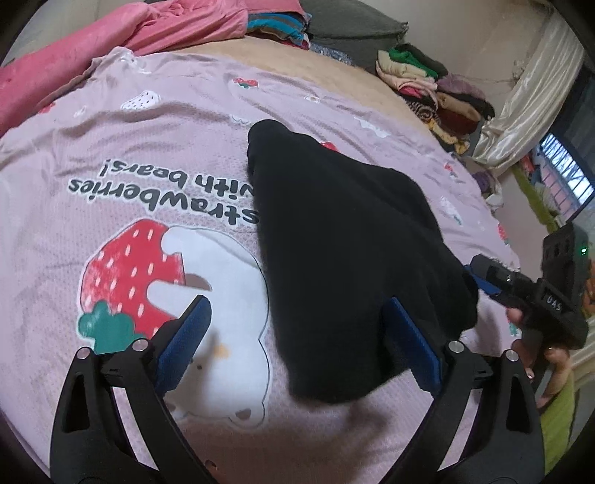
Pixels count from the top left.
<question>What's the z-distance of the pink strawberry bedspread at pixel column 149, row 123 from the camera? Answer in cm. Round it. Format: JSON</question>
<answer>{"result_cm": 21}</answer>
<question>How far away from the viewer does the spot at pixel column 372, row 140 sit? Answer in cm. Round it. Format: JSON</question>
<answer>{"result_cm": 41}</answer>
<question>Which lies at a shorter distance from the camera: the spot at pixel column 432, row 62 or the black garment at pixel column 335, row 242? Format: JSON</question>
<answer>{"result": "black garment at pixel column 335, row 242"}</answer>
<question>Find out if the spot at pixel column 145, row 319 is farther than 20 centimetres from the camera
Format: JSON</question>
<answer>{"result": false}</answer>
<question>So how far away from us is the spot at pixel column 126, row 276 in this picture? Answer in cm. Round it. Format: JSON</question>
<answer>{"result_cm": 13}</answer>
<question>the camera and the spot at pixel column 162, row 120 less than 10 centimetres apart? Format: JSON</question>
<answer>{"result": false}</answer>
